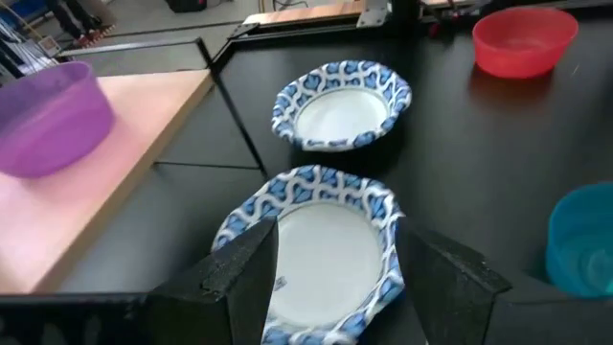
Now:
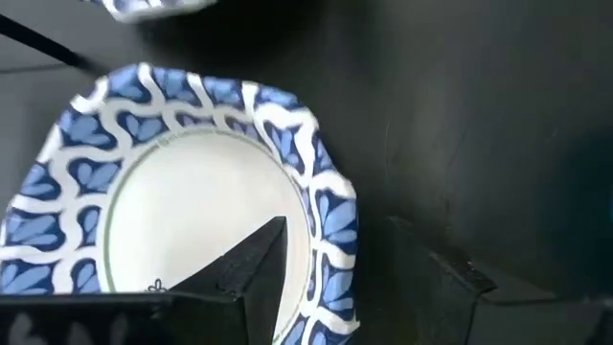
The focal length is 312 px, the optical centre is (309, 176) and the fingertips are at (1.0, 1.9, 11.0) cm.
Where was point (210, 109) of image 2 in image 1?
[340, 189]
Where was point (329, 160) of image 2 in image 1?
[399, 210]
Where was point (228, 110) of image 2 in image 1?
[350, 190]
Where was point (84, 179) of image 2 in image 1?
[264, 212]
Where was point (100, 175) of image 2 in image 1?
[270, 213]
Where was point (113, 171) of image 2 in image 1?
[276, 213]
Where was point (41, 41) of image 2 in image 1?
[256, 155]
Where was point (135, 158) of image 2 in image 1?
[288, 211]
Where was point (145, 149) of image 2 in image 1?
[295, 207]
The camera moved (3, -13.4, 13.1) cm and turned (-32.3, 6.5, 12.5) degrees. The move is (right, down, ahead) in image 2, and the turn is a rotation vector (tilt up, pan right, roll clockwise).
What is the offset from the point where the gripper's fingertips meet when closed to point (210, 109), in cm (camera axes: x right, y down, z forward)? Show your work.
In image 1: (340, 189)
Lens distortion: small
With the camera's turn undone = (340, 189) rotated by (32.3, -6.5, -12.5) degrees = (287, -6)
Disparity in y = -6 - 109 = -115 px
Pixels from centre = -6 - 176 = -182 px
Depth = (focal length * move down - pixels from centre * move ahead) / disparity = (312 * (-13.4) - (-182) * 13.1) / (-115) = (-4180.8 - (-2384.2)) / (-115) = -1796.6 / (-115) = 15.6 cm
Right of the camera = (x - centre x) * depth / focal length = (210 - 309) * 15.6 / 312 = -4.9 cm
Down from the camera = (y - centre y) * depth / focal length = (109 - 176) * 15.6 / 312 = -3.4 cm
From the fingertips = (right, down, depth) - fingertips = (-4.9, -3.4, 15.6) - (1.0, 1.9, 11.0) = (-5.9, -5.3, 4.6) cm
Between the fingers? no
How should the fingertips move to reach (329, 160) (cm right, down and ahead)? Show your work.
In image 1: (399, 210)
Lens distortion: small
With the camera's turn undone = (399, 210) rotated by (32.3, -6.5, -12.5) degrees = (354, 7)
Disparity in y = 7 - 160 = -153 px
Pixels from centre = 7 - 176 = -169 px
Depth = (focal length * move down - pixels from centre * move ahead) / disparity = (312 * (-13.4) - (-169) * 13.1) / (-153) = (-4180.8 - (-2213.9)) / (-153) = -1966.9 / (-153) = 12.9 cm
Right of the camera = (x - centre x) * depth / focal length = (329 - 309) * 12.9 / 312 = 0.8 cm
Down from the camera = (y - centre y) * depth / focal length = (160 - 176) * 12.9 / 312 = -0.7 cm
From the fingertips = (right, down, depth) - fingertips = (0.8, -0.7, 12.9) - (1.0, 1.9, 11.0) = (-0.2, -2.6, 1.9) cm
Between the fingers? no
